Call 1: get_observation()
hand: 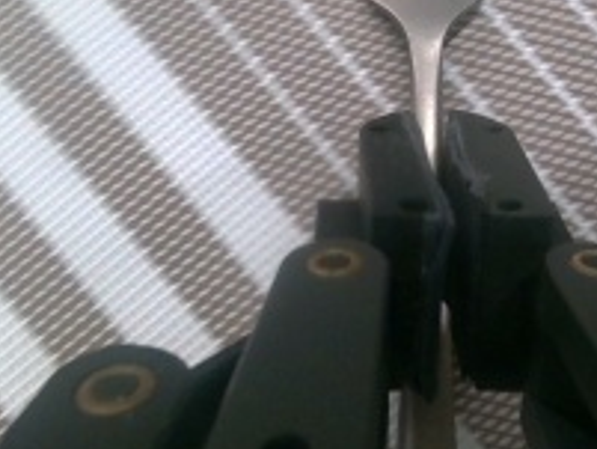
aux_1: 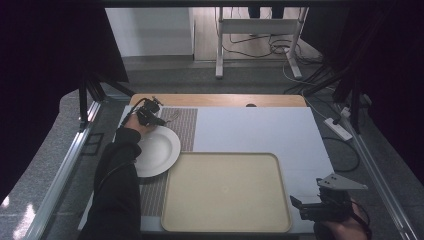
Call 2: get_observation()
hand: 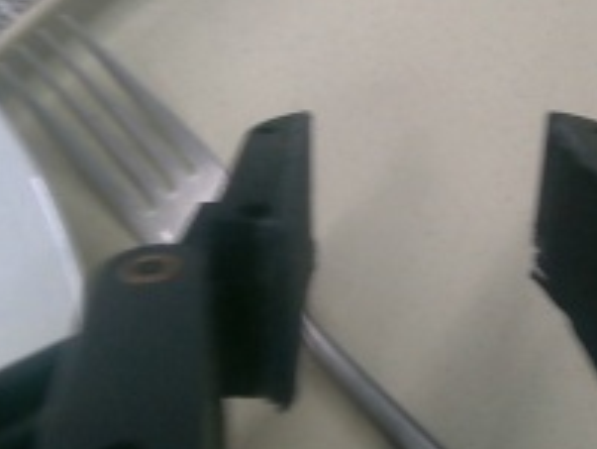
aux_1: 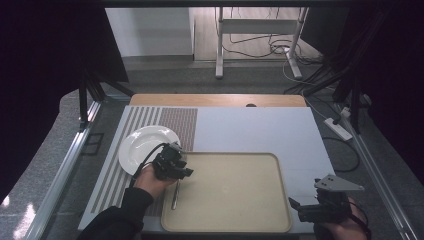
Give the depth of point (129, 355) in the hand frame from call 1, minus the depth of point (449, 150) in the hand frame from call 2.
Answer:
-3.0 inches
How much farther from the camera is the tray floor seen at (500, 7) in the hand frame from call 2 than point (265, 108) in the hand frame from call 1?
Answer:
1.6 inches
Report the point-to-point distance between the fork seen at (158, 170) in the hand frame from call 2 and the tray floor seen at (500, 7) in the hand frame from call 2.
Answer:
3.5 inches
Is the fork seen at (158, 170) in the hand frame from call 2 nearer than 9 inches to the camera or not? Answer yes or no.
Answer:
yes
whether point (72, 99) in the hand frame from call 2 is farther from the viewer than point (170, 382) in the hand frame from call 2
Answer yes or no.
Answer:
yes
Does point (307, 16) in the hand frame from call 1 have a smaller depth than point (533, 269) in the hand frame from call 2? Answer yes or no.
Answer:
yes
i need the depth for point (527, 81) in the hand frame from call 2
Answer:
5.9 inches
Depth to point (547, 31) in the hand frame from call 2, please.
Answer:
6.0 inches
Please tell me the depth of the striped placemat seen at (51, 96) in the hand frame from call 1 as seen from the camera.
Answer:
4.5 inches
